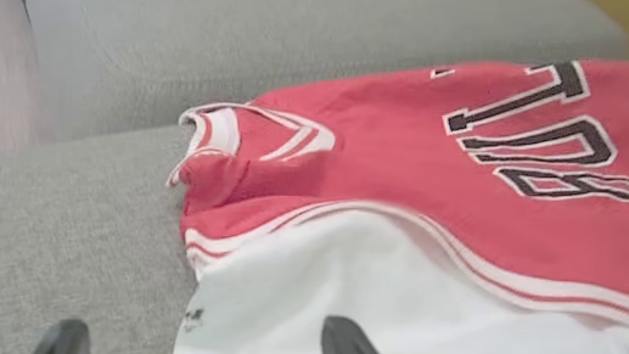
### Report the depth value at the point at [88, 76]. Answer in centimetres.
52.8 cm.

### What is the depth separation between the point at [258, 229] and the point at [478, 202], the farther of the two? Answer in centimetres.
4.2 cm.

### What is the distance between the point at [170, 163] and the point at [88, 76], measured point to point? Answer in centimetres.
30.0 cm.

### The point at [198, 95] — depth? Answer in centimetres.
47.5 cm.

